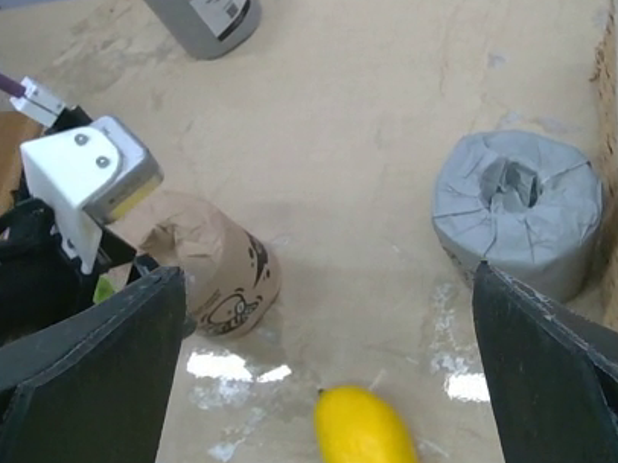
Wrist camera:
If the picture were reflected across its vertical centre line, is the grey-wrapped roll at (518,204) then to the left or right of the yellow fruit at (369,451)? left
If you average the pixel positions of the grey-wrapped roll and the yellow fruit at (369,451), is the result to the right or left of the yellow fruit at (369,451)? right
